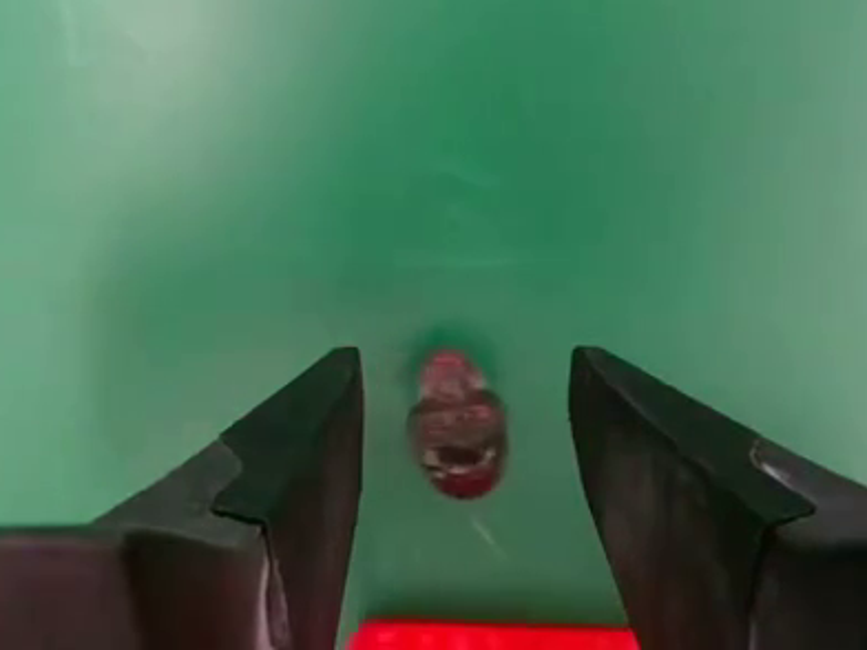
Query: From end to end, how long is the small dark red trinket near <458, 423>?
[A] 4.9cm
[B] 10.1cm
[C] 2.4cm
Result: [C]
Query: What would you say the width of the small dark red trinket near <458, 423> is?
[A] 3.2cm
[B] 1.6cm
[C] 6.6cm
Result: [B]
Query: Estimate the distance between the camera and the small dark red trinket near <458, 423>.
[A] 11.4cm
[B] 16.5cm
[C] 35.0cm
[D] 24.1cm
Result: [A]
